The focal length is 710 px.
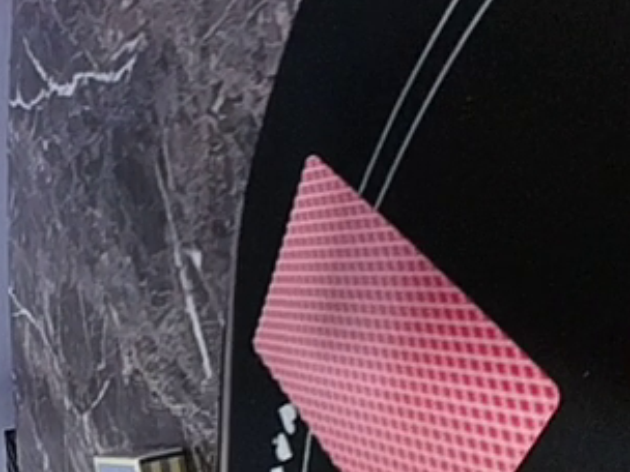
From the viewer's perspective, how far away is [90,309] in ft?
1.16

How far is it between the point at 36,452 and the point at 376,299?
46.1 cm

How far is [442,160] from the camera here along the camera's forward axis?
0.14 metres

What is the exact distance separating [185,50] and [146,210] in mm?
70

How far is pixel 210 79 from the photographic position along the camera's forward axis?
22.2 centimetres

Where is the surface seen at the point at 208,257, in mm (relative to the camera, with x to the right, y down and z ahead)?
(-35, 7, 234)

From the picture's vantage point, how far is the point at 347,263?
16.5cm

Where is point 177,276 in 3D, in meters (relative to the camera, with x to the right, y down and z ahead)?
(-0.050, 0.015, 0.256)

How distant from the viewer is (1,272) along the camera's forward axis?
59.1 centimetres

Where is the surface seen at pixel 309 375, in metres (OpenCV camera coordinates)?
(-0.001, 0.036, 0.182)

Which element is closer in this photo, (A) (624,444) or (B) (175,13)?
(A) (624,444)

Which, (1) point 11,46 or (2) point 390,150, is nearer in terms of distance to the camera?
(2) point 390,150

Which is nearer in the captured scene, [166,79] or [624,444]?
[624,444]

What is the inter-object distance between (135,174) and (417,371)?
0.17m

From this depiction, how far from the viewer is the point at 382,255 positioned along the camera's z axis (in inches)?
6.10

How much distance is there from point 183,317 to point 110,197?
3.42 inches

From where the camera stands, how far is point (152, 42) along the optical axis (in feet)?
0.85

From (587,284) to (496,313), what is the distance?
0.02 m

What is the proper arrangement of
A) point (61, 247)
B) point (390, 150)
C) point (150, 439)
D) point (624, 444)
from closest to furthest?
point (624, 444), point (390, 150), point (150, 439), point (61, 247)

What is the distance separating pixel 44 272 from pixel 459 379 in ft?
1.19

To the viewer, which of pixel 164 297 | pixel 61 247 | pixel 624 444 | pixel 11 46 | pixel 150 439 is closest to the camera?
pixel 624 444

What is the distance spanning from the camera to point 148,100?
0.877 ft

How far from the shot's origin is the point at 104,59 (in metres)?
0.31
